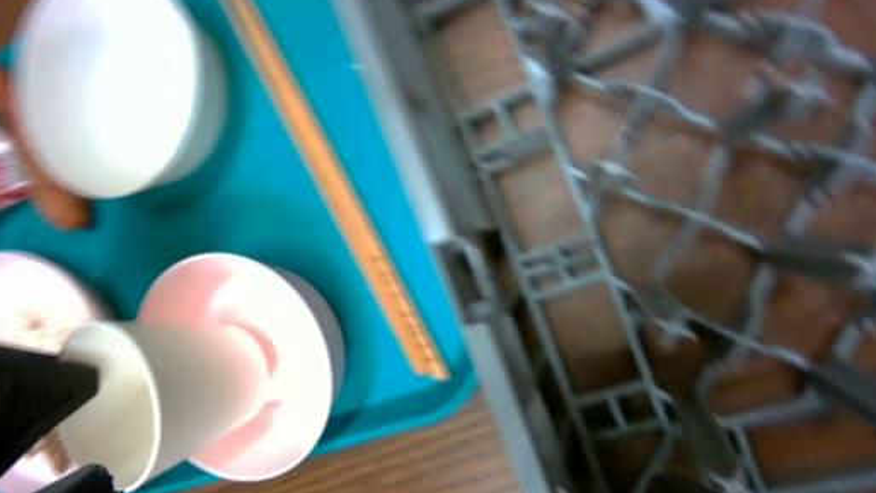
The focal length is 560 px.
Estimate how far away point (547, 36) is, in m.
0.246
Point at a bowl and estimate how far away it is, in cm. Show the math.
Location: (118, 67)
Opposite edges: (17, 93), (225, 93)
Span in pixels = 225 − 17 = 208 px
Real span ≈ 11.9 cm
Depth = focal length × real span / span in pixels = 560 × 11.9 / 208 = 32.0 cm
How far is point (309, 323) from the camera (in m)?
0.287
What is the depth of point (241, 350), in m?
0.290
